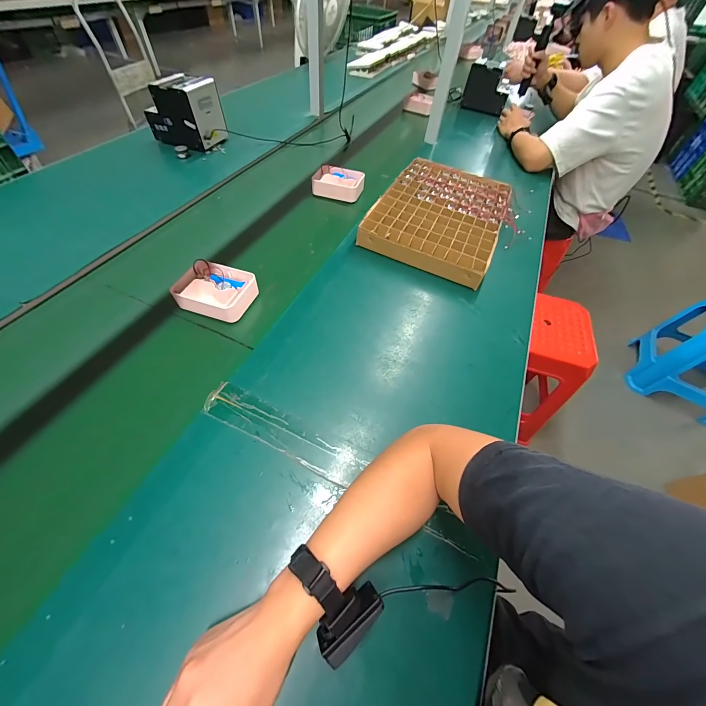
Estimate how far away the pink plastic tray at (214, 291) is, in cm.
56.8
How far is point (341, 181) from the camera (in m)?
0.795
